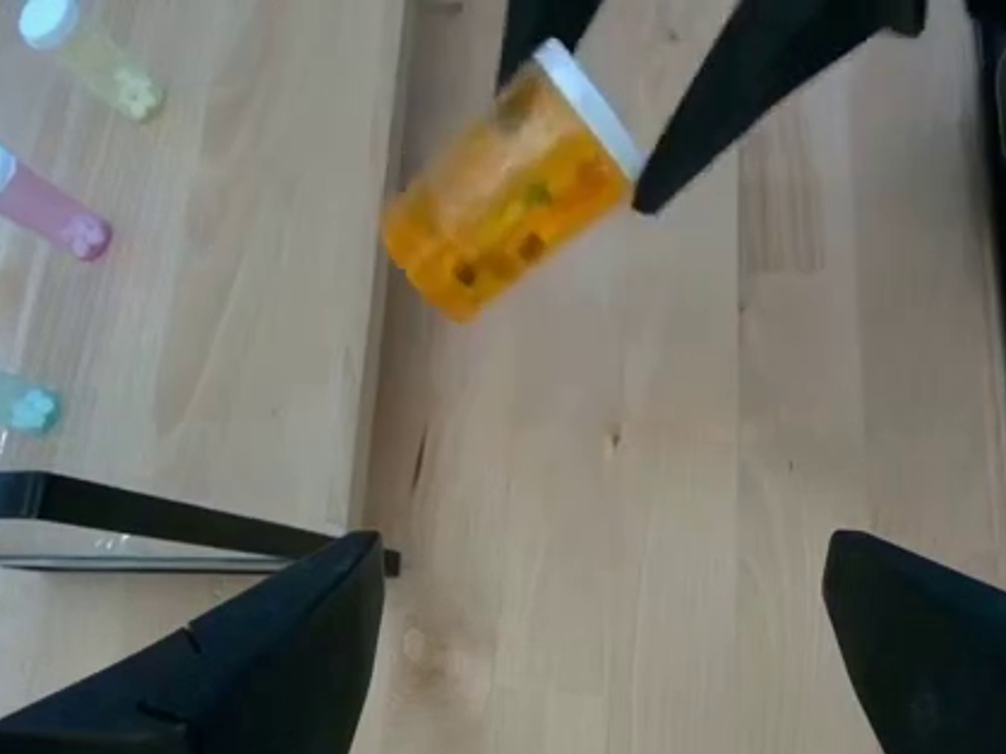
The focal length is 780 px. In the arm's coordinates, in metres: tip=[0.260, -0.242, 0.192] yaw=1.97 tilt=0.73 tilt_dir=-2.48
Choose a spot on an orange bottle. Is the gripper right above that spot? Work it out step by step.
Orange bottle: pixel (534, 176)
Where the gripper would land: (678, 667)
Error right in the image ≈ -0.020 m
Error up in the image ≈ 0.108 m
Image right, in the arm's axes = (cos(yaw), sin(yaw)) = (cos(1.97), sin(1.97)) = (-0.389, 0.921)
Image up, in the arm's axes = (-sin(yaw), cos(yaw)) = (-0.921, -0.389)
Move = error right × image right + error up × image up = -0.020 × (-0.389, 0.921) + 0.108 × (-0.921, -0.389) = (-0.092, -0.060) m
Target = tip + move = (0.260, -0.242) + (-0.092, -0.060) = (0.168, -0.302) m
Distance to move = √((-0.092)² + (-0.060)²) = 0.110 m
Lined up (within 0.02 m)? 0.110 ≥ 0.02, so no
